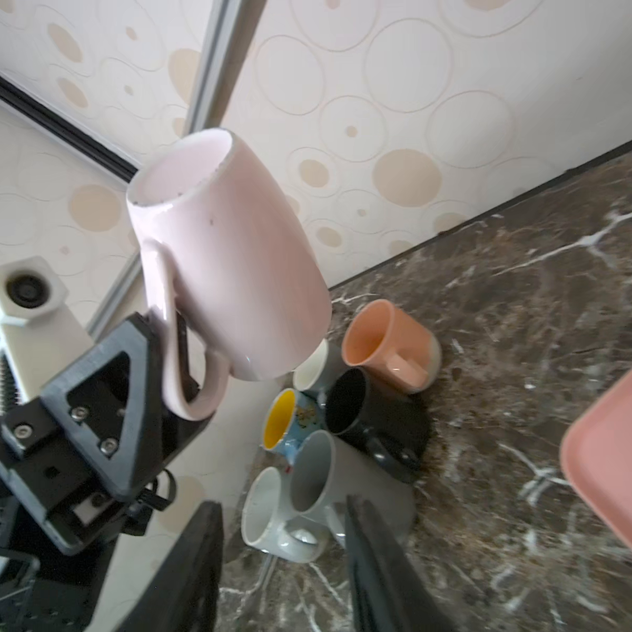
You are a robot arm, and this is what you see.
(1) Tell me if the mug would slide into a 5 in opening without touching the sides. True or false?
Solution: true
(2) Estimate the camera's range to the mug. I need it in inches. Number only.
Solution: 5.6
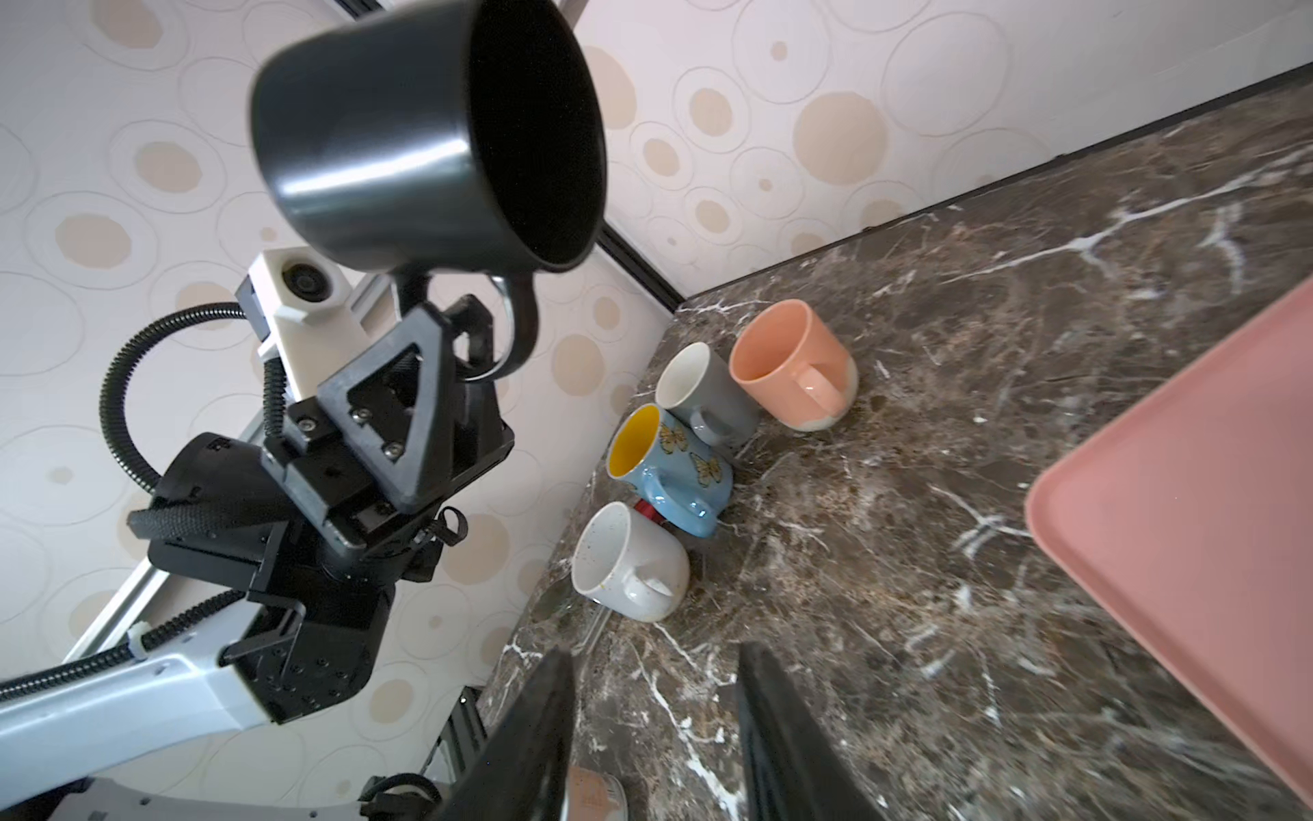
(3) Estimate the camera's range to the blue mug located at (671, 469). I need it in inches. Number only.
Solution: 17.4
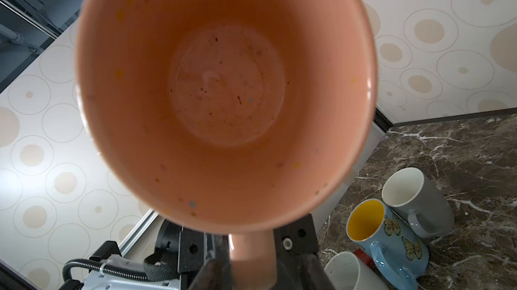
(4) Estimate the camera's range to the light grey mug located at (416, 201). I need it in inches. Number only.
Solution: 15.3
